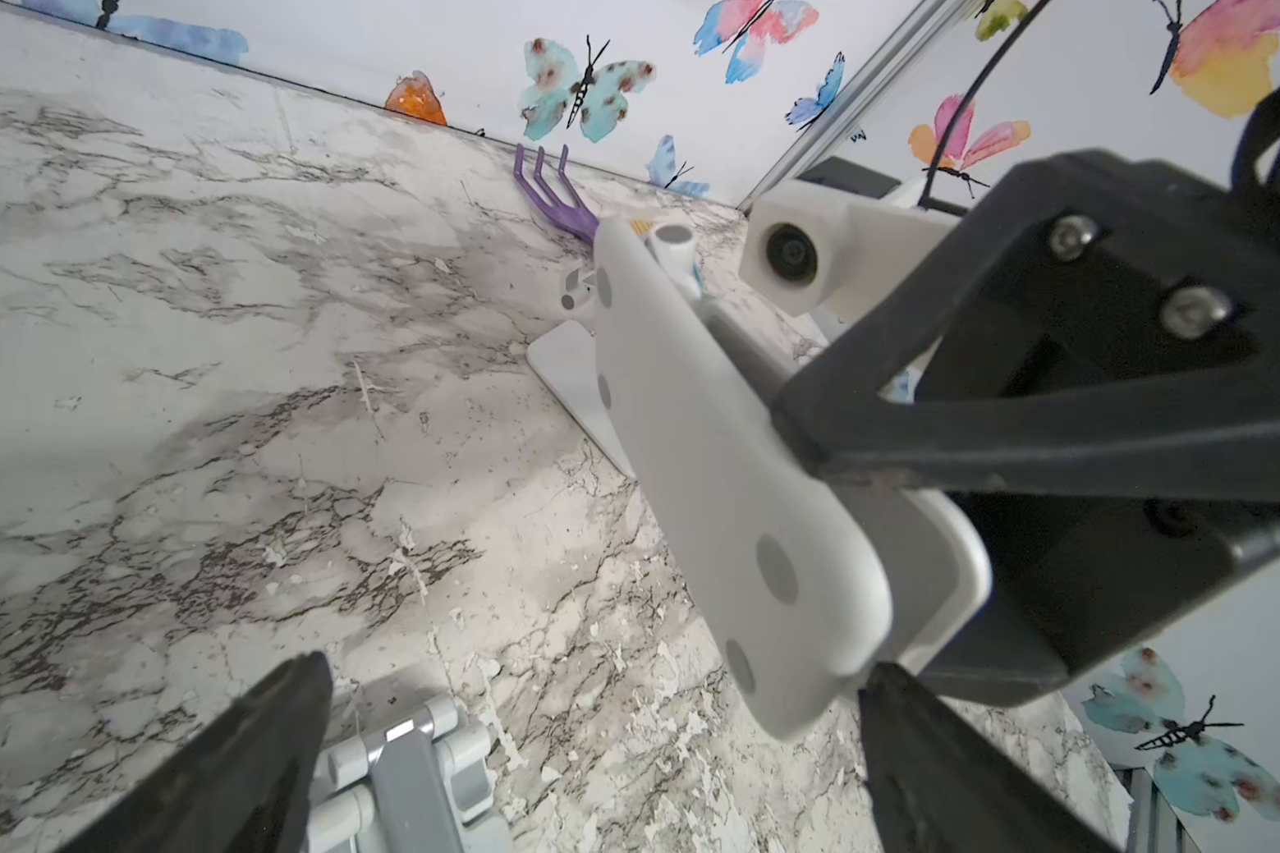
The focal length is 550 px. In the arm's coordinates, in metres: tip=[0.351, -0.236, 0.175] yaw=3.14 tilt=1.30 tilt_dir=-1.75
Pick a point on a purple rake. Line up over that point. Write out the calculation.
Purple rake: at (574, 218)
Going straight down, the gripper lands at: (348, 810)
Error right in the image ≈ 0.081 m
Error up in the image ≈ 0.410 m
Image right, in the arm's axes = (cos(yaw), sin(yaw)) = (cos(3.14), sin(3.14)) = (-1.000, 0.002)
Image up, in the arm's axes = (-sin(yaw), cos(yaw)) = (-0.002, -1.000)
Move = error right × image right + error up × image up = 0.081 × (-1.000, 0.002) + 0.410 × (-0.002, -1.000) = (-0.082, -0.410) m
Target = tip + move = (0.351, -0.236) + (-0.082, -0.410) = (0.269, -0.646) m
Length of the move = √((-0.082)² + (-0.410)²) = 0.418 m
Lined up before the move (within 0.02 m)? 0.418 ≥ 0.02, so no
